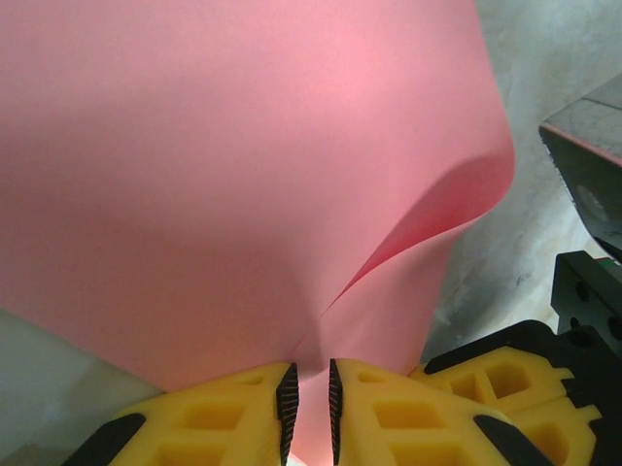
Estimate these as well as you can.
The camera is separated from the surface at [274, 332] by 9 cm.
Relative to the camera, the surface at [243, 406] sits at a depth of 7 cm.
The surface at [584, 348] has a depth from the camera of 10 cm.
